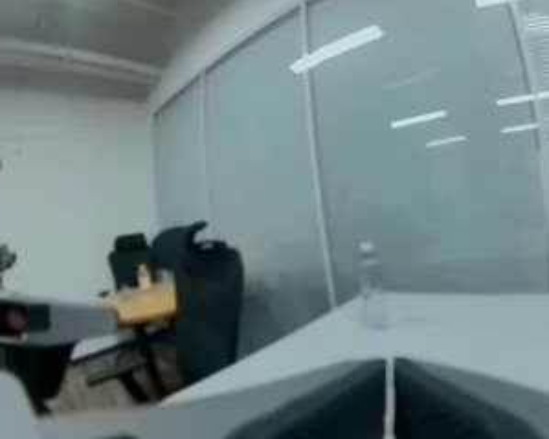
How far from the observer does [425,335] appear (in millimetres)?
540

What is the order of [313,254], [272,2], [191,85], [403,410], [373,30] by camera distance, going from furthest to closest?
[191,85], [272,2], [313,254], [373,30], [403,410]

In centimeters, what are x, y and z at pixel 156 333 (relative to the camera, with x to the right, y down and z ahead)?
(-118.5, 105.8, 269.4)

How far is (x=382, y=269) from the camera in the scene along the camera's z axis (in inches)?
47.44

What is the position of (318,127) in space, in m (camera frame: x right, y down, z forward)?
(0.213, -0.489, 1.434)

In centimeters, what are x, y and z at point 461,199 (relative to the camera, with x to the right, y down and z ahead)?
(72.2, -8.8, 90.6)

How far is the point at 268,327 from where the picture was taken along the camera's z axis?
6.218 ft

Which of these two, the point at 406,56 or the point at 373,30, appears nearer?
the point at 406,56

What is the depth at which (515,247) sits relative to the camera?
0.753 meters

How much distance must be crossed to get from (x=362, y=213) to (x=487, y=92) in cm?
77.7

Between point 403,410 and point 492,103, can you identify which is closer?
point 403,410

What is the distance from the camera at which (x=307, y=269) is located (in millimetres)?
1563

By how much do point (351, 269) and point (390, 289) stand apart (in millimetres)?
229

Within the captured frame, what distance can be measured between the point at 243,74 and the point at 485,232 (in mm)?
1827

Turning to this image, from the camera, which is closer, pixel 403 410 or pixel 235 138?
pixel 403 410

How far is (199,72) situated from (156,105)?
0.937 m

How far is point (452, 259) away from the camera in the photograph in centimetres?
94.9

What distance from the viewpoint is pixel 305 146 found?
1504 mm

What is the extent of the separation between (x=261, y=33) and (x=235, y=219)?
1.273 meters

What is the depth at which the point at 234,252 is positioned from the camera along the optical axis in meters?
0.828

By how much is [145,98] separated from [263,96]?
92.35 inches

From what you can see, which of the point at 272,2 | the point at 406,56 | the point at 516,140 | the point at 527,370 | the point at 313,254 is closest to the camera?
the point at 527,370

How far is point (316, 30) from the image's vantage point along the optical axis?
1.419 meters
